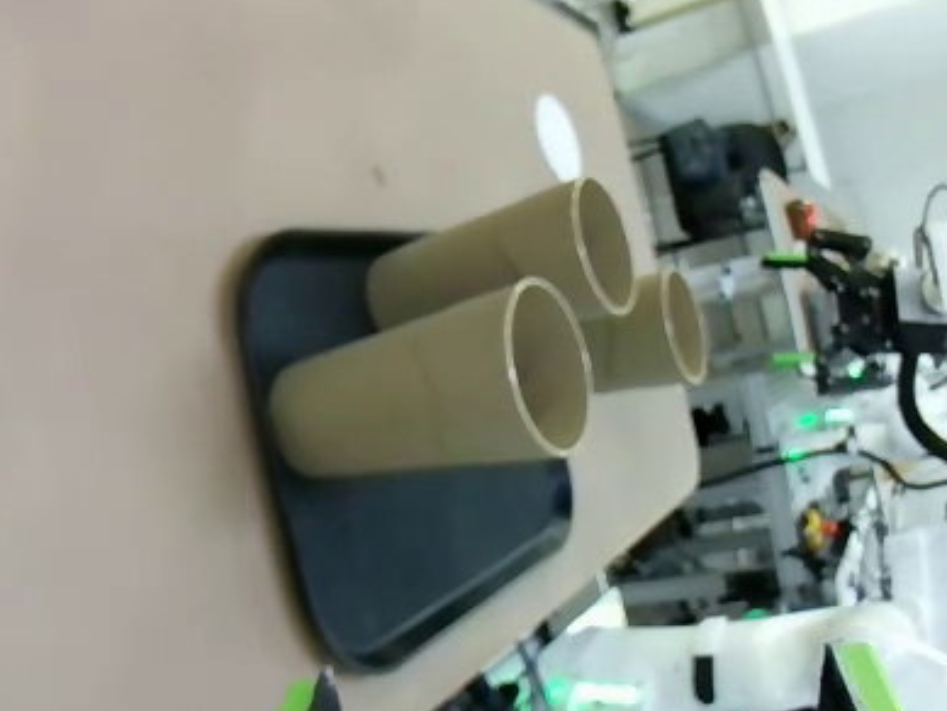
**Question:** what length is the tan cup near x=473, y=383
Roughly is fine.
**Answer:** 7 inches.

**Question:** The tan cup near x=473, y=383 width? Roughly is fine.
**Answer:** 3 inches.

